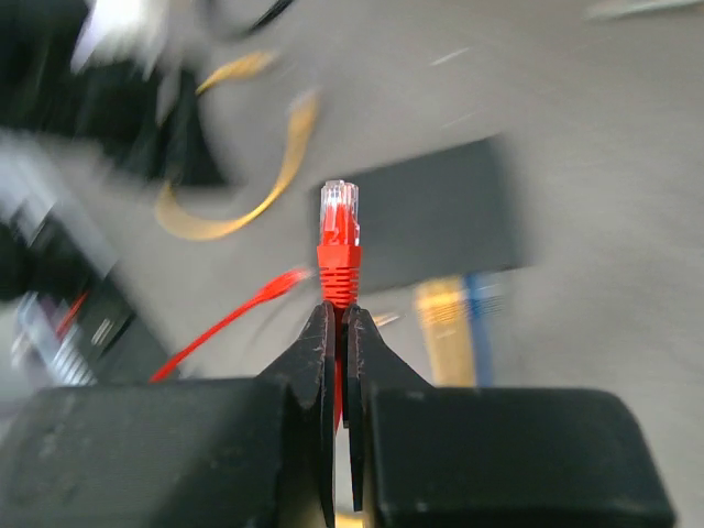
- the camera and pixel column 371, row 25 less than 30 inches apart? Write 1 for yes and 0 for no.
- 1
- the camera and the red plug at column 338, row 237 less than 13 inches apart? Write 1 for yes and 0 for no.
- 1
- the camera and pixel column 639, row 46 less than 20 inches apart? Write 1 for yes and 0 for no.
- 1
